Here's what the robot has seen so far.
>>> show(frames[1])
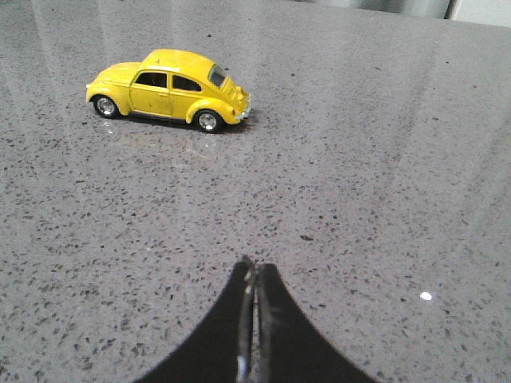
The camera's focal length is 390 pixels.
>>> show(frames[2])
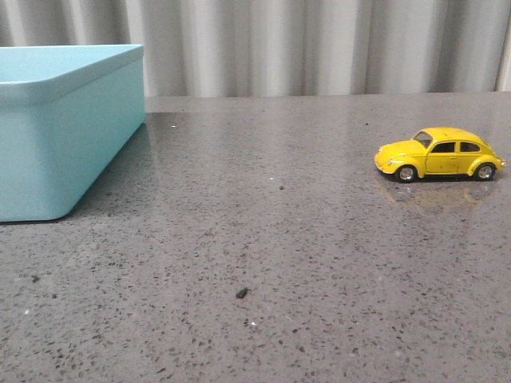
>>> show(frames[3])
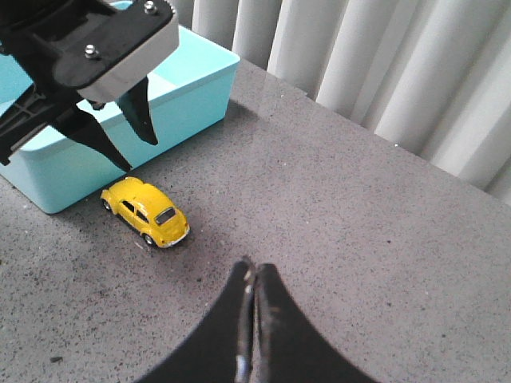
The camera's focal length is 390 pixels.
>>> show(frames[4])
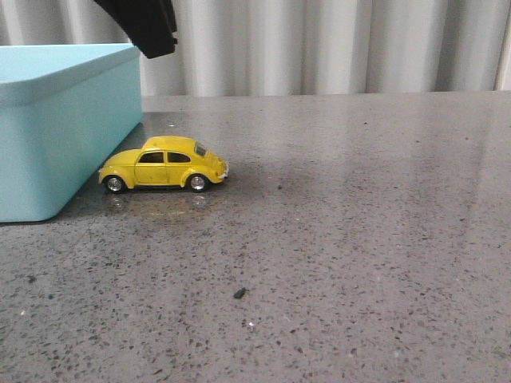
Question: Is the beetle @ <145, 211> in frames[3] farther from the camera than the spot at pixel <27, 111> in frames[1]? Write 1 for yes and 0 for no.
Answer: 1

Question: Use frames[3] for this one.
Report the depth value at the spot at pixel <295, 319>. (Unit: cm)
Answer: about 8.1 cm

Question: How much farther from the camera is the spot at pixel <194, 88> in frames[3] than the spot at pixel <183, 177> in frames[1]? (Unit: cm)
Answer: 27.5 cm

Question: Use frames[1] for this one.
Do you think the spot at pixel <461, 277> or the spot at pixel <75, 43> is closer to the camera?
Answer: the spot at pixel <461, 277>

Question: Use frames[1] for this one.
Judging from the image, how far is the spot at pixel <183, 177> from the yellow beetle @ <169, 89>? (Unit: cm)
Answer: about 6.4 cm

